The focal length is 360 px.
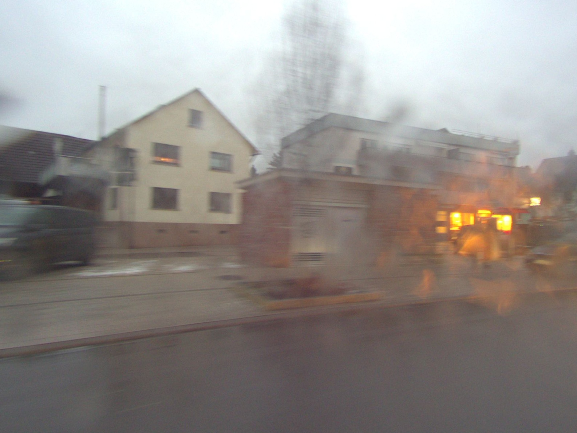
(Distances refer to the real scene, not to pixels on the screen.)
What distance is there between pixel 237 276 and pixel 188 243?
15.8 m

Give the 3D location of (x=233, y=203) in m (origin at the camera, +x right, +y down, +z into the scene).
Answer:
(-3.90, -0.91, 25.36)

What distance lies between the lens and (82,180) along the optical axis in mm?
25261

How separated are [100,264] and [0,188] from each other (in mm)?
26041

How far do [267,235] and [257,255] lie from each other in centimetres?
109

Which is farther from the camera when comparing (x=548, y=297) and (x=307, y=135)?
(x=548, y=297)

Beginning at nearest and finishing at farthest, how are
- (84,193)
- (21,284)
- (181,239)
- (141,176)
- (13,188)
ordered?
(21,284) → (141,176) → (181,239) → (84,193) → (13,188)

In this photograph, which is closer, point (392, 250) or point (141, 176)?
point (392, 250)

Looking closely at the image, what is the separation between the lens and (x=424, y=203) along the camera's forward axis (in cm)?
1379

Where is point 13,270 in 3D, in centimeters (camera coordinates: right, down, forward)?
(-652, 122, 827)

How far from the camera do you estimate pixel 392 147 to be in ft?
101

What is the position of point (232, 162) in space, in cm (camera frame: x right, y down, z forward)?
(-399, -367, 2528)

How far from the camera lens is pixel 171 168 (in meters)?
22.5

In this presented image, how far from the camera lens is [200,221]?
77.8ft

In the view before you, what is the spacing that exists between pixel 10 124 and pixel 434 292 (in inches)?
1542

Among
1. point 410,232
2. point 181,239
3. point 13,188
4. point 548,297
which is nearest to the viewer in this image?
point 548,297

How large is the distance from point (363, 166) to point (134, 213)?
768 inches

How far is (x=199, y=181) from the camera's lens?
23.7 metres

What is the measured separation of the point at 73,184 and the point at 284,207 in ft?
59.3

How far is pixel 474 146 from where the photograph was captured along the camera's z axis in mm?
37460

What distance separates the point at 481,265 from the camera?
12433 mm

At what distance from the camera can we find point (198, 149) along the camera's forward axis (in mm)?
23669

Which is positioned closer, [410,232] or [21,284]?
[21,284]
